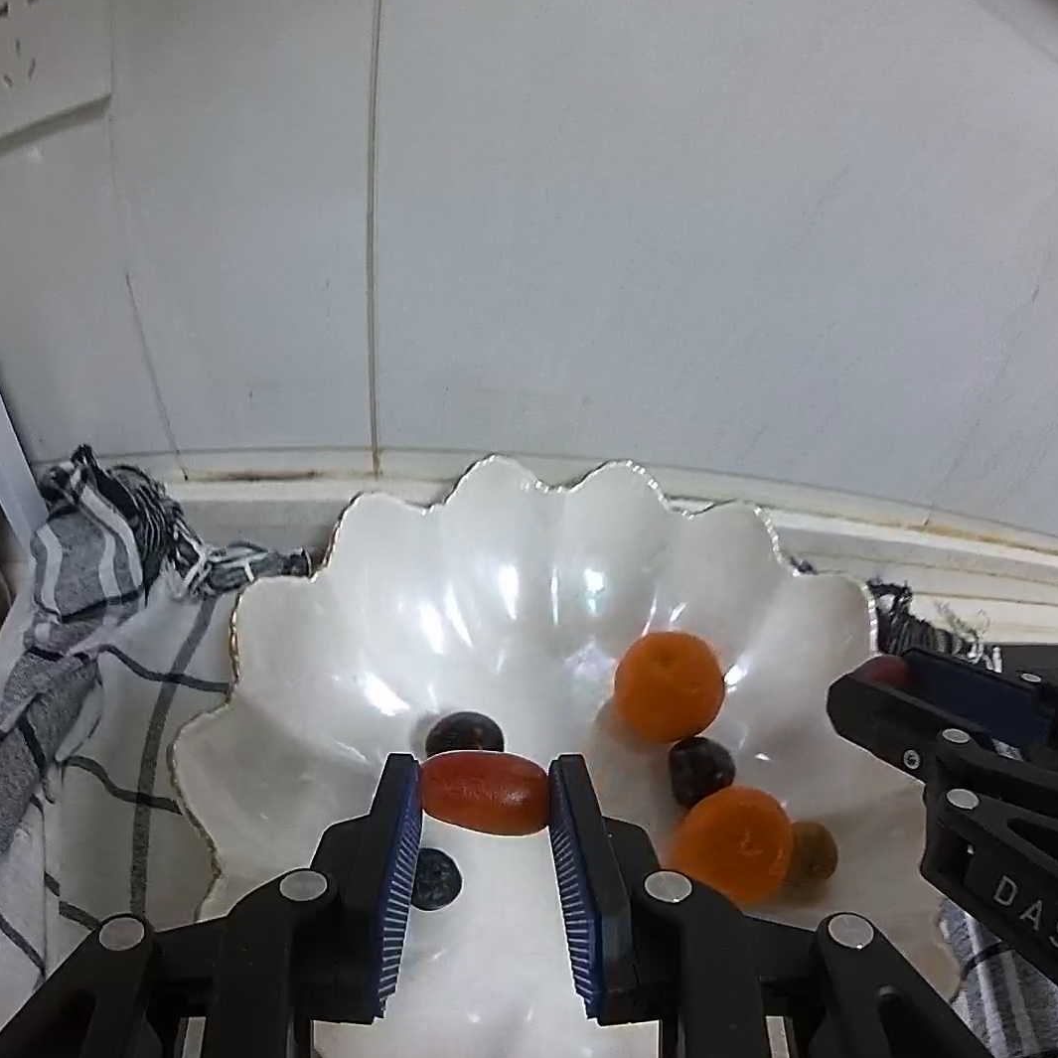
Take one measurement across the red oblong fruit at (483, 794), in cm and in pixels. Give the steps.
Actual span ~ 1.8 cm
Endpoints: (481, 831), (487, 751)
Span in pixels = sqrt((487 - 481)**2 + (831 - 751)**2) = 80 px
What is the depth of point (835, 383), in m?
0.253
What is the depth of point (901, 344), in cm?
23.0
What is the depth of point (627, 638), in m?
0.281
